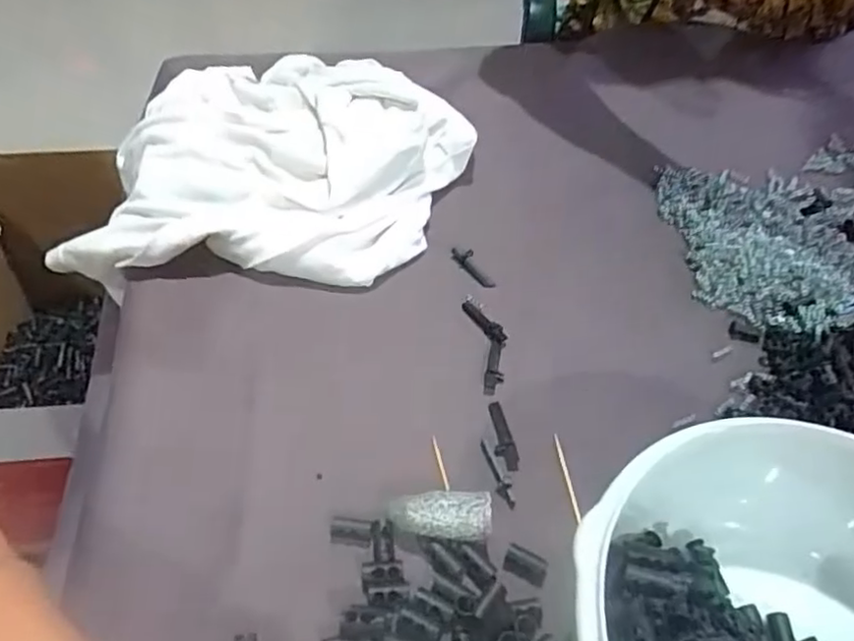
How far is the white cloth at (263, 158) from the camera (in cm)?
43.5
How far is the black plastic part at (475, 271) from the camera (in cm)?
40.7
